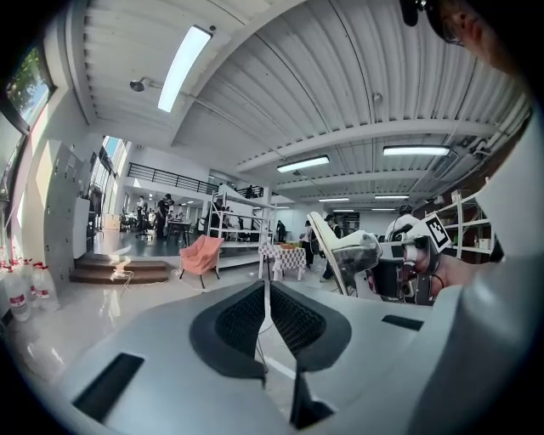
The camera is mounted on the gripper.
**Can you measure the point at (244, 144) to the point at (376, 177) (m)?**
~3.39m.

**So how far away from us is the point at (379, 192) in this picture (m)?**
~3.97m.

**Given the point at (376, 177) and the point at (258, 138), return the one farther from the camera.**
The point at (376, 177).

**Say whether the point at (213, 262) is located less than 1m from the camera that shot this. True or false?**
False.

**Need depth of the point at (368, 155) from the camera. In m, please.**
~2.16m.

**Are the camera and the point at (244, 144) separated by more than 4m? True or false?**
False.

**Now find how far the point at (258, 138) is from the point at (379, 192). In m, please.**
~4.81m.

